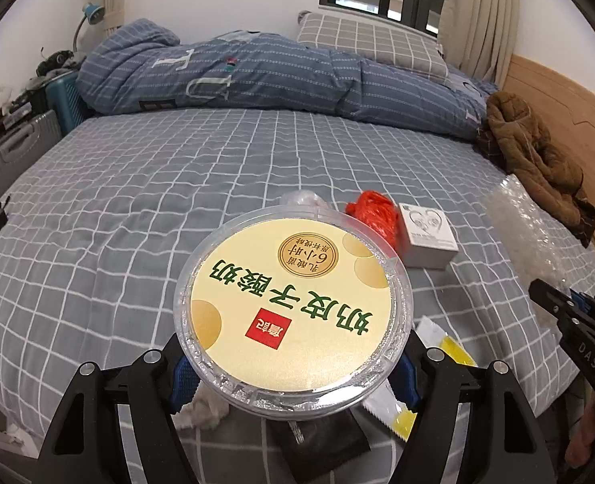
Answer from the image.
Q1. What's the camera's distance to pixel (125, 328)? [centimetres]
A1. 17.5 centimetres

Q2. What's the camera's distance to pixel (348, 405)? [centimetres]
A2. 6.4 centimetres

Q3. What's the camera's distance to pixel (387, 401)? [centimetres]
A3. 14.7 centimetres

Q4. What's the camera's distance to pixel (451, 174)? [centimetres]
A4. 51.3 centimetres

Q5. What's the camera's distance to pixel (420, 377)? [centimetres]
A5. 6.6 centimetres

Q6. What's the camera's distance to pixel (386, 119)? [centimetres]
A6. 70.9 centimetres

